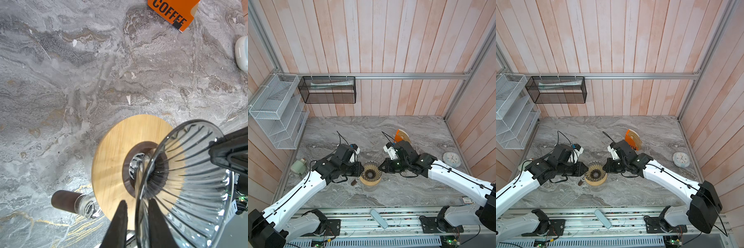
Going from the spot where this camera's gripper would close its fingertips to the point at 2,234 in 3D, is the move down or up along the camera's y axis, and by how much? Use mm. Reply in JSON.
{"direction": "down", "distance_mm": 90}

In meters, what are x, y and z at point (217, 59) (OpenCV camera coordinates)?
(0.292, -0.186, 0.409)

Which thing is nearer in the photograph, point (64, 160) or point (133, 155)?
point (133, 155)

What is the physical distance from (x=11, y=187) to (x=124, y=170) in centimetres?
17.9

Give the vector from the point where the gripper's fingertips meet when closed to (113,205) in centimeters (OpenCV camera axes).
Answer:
(-1.8, 2.3, 4.7)

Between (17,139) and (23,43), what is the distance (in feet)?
0.444

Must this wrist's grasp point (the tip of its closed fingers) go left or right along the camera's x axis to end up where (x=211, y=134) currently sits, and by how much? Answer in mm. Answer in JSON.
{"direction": "right", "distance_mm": 76}

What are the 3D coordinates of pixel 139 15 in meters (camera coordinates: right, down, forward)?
(0.036, -0.223, 0.311)

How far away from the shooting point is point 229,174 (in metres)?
0.135

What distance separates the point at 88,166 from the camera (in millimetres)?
252

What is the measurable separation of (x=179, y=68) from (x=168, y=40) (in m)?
0.068

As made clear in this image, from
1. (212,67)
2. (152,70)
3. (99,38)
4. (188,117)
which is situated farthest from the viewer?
(212,67)

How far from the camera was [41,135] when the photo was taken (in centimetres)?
23.0

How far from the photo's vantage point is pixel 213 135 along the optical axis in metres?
0.125

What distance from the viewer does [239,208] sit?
406 mm

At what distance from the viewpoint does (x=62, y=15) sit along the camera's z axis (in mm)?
253

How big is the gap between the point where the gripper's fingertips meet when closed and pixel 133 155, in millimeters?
62

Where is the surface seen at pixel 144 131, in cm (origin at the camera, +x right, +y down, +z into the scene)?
(2.4, 0.8, 15.8)

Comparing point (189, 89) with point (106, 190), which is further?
point (189, 89)

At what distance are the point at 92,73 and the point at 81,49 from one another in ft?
0.141

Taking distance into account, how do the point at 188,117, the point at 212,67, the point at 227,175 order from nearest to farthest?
the point at 227,175, the point at 188,117, the point at 212,67

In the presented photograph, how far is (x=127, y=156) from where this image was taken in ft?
0.487

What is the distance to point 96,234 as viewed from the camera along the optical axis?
249 millimetres

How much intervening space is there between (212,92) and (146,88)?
232 millimetres

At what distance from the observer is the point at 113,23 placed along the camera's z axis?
11.32 inches

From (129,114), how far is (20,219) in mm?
231

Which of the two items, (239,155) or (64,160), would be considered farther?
(64,160)
